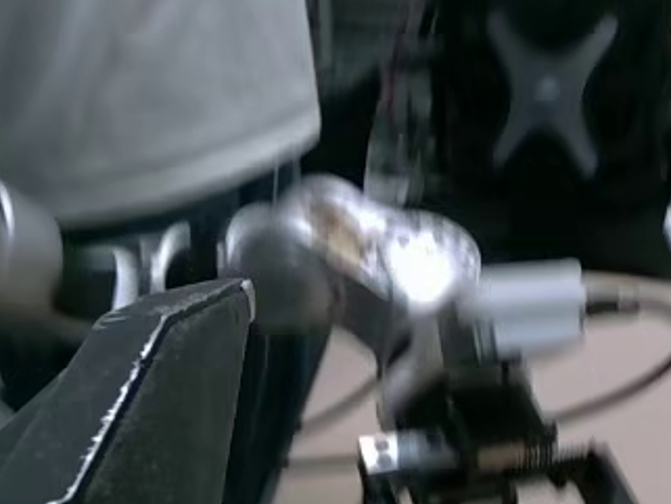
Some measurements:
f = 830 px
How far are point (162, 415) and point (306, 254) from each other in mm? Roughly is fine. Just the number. 299
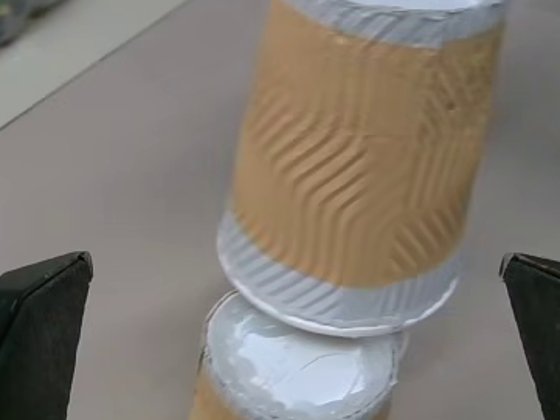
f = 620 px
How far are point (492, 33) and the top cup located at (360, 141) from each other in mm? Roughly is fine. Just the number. 32
